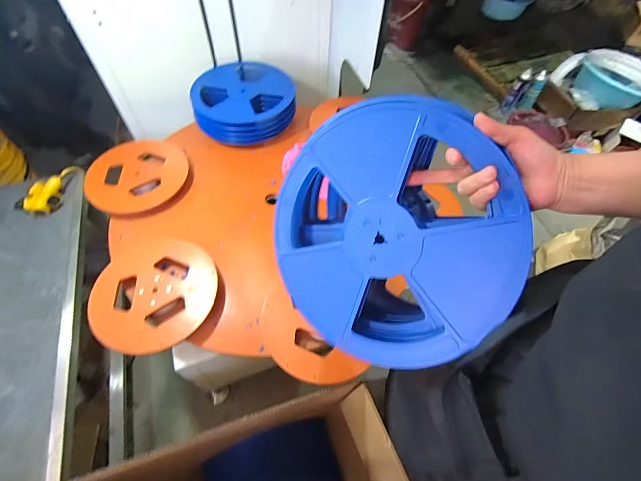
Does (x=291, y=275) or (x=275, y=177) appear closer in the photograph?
(x=291, y=275)

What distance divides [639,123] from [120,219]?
2432 millimetres

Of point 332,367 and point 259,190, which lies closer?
point 332,367

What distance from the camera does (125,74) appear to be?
1113 millimetres

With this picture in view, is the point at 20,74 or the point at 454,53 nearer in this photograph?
the point at 20,74

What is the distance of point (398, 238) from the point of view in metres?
0.413

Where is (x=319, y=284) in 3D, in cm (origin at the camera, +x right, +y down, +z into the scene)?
(-0.2, 6.3, 48.1)

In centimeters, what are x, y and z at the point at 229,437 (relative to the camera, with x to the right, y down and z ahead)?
(-17.0, 36.9, 62.8)

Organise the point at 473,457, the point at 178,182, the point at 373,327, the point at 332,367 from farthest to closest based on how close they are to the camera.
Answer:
1. the point at 178,182
2. the point at 332,367
3. the point at 373,327
4. the point at 473,457

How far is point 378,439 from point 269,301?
13.90 inches

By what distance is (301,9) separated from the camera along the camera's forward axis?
1151 millimetres

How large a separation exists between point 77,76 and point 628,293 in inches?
81.96

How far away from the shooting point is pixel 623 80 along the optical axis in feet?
5.507

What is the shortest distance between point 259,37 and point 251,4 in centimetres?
10.0

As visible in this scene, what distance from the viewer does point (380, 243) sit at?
42.6cm

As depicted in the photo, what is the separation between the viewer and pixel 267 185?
98.6cm

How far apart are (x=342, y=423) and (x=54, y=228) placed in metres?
0.957

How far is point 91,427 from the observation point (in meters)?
0.979

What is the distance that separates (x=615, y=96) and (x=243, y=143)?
1934mm

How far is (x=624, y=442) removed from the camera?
0.594 ft

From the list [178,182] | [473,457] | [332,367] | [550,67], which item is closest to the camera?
[473,457]

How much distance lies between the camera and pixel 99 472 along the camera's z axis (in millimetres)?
510

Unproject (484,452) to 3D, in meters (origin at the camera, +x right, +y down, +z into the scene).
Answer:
(0.161, 0.208, 0.329)
